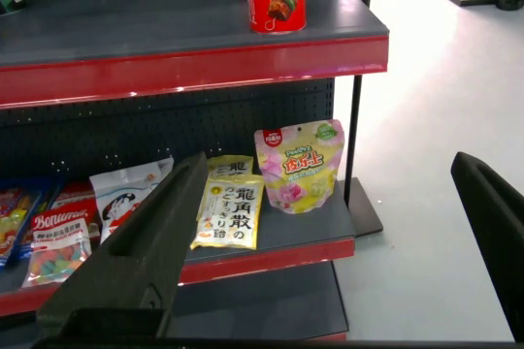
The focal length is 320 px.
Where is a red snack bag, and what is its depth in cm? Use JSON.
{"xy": [62, 226], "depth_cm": 64.8}
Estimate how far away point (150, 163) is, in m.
0.751
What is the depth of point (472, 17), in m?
2.729
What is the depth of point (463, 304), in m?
1.160
